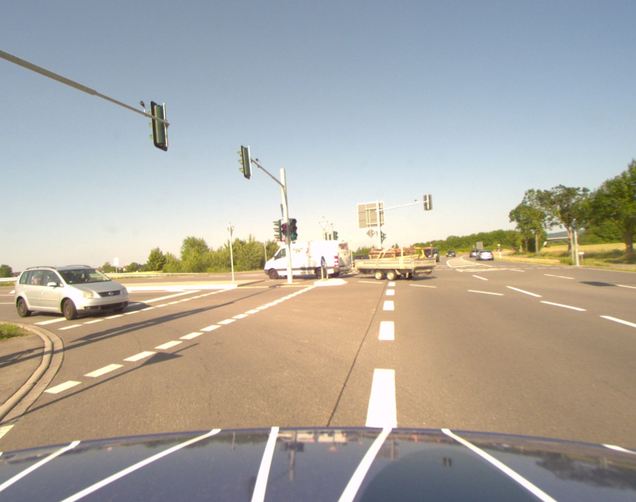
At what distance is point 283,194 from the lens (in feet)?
57.3

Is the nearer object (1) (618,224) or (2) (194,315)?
(2) (194,315)

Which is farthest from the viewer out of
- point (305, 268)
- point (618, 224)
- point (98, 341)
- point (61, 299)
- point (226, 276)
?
point (618, 224)

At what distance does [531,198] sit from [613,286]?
187 feet

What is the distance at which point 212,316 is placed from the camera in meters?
9.26

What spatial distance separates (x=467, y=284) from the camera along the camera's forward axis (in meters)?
15.2

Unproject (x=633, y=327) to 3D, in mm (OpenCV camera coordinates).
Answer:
(5877, 1460, 7105)

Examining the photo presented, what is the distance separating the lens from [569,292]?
12.1 metres

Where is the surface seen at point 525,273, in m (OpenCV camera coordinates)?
(11.70, 1.35, 20.88)

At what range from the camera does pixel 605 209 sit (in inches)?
1537

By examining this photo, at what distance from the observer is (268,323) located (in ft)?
26.5

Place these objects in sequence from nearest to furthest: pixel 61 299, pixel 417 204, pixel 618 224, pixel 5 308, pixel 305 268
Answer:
pixel 61 299
pixel 5 308
pixel 305 268
pixel 417 204
pixel 618 224

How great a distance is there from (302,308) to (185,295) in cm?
720

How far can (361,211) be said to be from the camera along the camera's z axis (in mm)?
31174

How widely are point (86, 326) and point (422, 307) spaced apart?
948 cm

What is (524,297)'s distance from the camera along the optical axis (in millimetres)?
11291

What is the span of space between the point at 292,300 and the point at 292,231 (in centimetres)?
619

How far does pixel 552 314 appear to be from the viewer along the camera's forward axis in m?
8.42

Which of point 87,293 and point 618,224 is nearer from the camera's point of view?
point 87,293

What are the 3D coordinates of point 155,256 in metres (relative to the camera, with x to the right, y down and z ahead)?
(-23.34, 0.70, 44.50)

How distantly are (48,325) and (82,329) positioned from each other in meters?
1.81

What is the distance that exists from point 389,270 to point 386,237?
44.6ft

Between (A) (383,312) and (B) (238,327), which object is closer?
(B) (238,327)
